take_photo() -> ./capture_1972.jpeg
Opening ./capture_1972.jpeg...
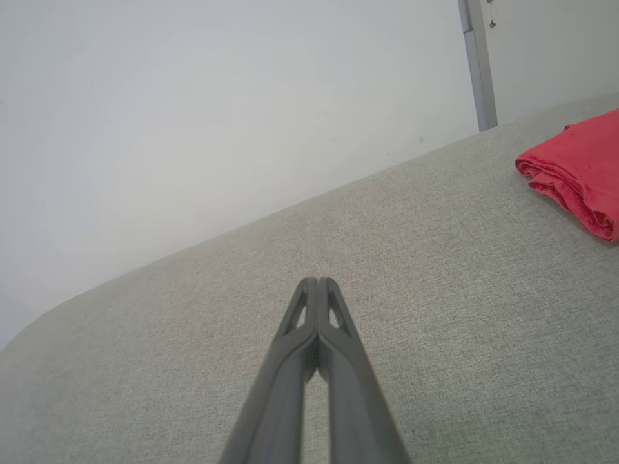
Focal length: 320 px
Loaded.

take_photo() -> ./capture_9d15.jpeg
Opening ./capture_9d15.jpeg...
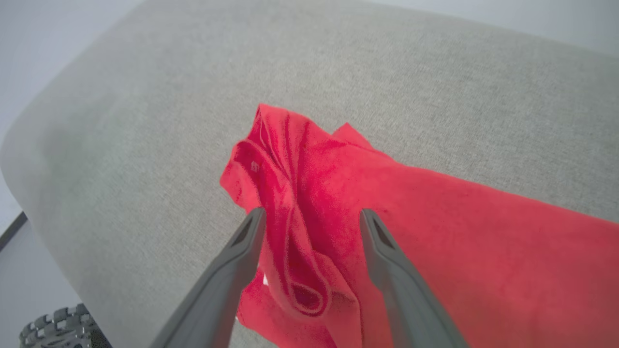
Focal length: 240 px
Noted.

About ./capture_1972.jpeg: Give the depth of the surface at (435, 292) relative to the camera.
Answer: 0.220 meters
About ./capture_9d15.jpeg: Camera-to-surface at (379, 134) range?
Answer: 0.203 meters
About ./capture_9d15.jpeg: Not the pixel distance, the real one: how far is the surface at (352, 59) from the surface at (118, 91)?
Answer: 0.322 meters
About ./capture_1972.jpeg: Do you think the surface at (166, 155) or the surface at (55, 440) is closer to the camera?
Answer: The surface at (55, 440)
